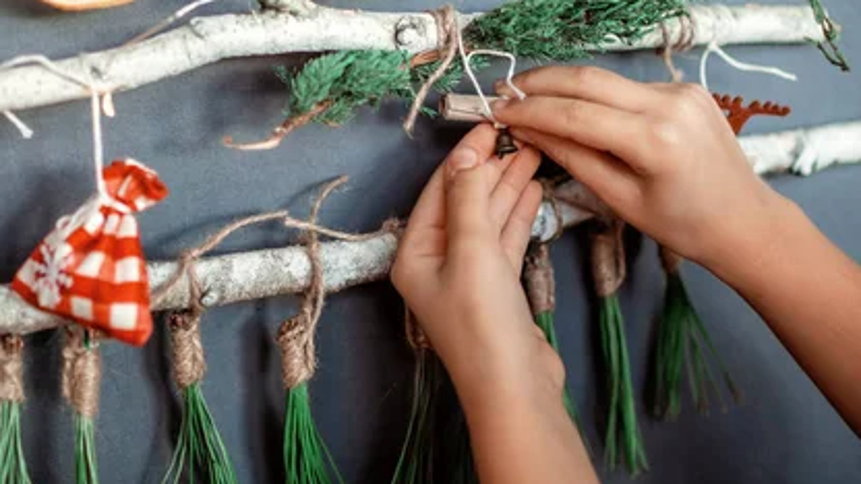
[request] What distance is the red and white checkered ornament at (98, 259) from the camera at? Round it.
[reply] 57 cm, roughly.
